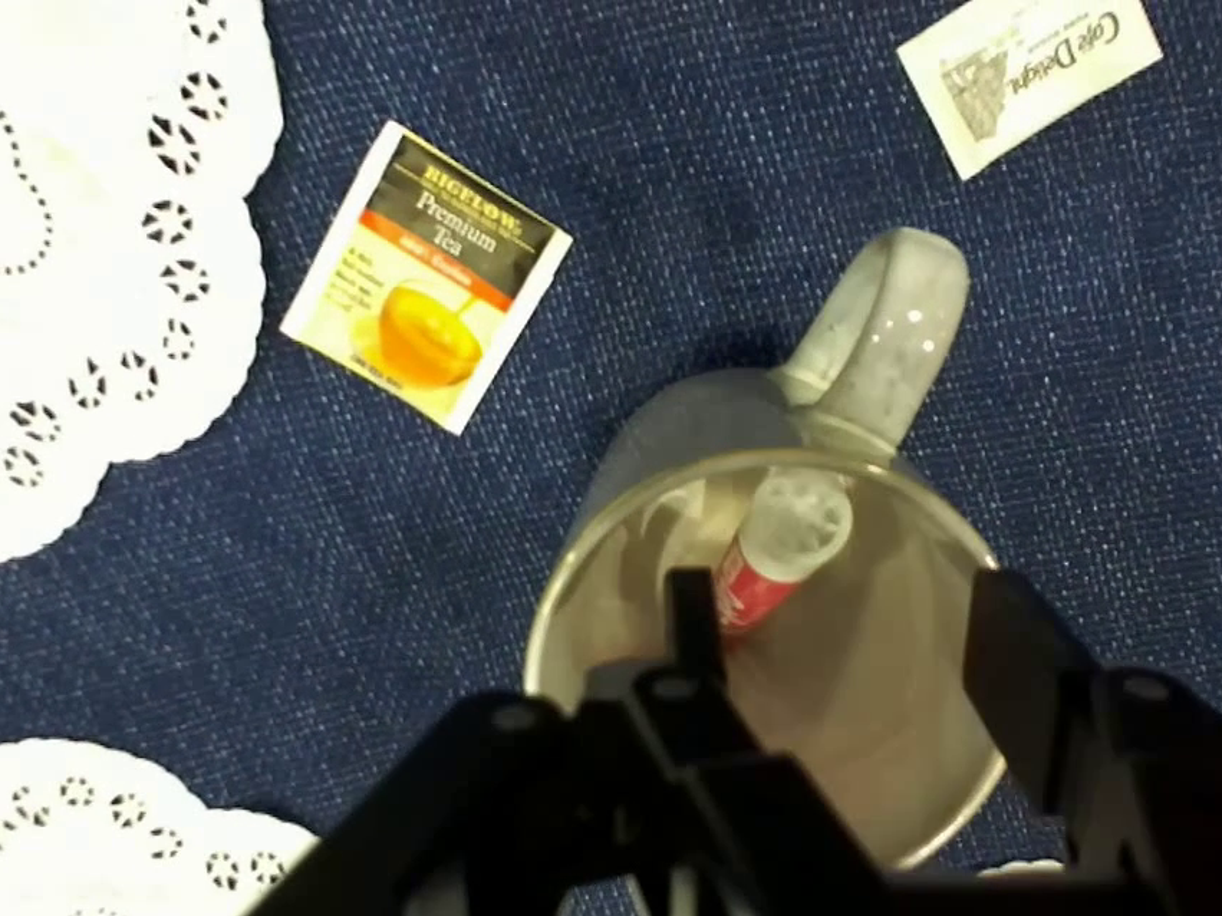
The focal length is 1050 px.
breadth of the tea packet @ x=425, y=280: 5.7 cm
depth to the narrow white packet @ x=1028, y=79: 26.9 cm
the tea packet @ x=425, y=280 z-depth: 28.4 cm
